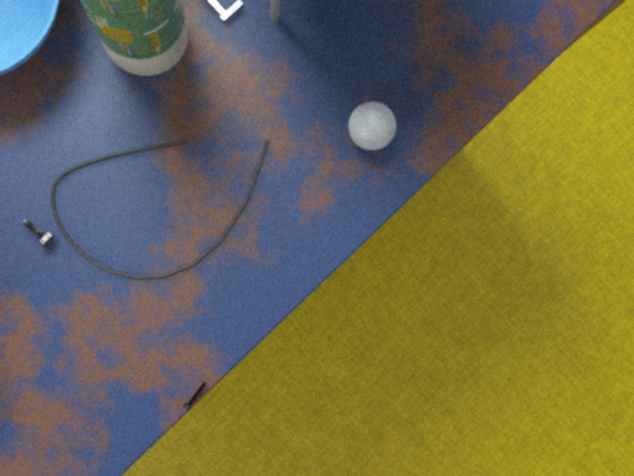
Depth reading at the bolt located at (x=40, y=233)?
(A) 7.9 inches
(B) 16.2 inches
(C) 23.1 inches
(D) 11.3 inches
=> (C)
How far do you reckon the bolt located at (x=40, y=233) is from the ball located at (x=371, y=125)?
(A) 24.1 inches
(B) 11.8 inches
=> (B)
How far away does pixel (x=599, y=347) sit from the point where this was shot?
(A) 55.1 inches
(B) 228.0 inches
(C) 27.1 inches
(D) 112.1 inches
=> (A)
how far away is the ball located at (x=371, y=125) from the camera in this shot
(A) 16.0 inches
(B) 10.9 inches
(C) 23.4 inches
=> (C)
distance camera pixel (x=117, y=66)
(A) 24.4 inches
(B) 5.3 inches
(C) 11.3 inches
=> (A)
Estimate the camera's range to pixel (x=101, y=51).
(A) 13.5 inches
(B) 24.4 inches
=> (B)
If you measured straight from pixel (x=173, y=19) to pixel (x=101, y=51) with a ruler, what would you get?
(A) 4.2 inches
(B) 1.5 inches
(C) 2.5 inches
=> (A)
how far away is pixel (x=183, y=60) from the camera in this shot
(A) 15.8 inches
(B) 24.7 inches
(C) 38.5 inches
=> (B)
